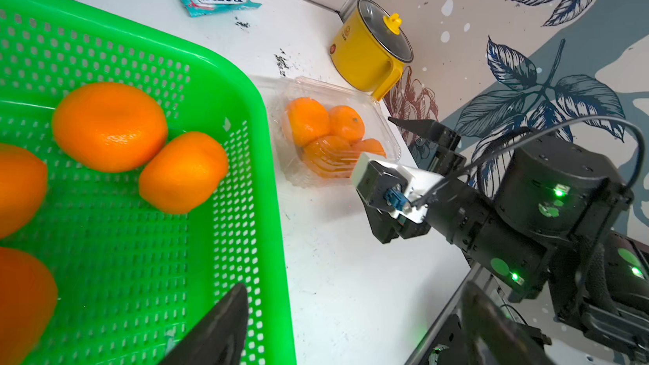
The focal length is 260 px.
> is the orange at pixel <107, 119> on the left or right of the robot's hand in this shot? Return JSON.
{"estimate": "left"}
> quick check: gripper to the left of the green tray at pixel <144, 268>? Return JSON.
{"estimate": false}
> Judging by the image, which way, down or up, should the green tray at pixel <144, 268> go to reach the orange at pixel <107, 119>? Return JSON.
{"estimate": "up"}
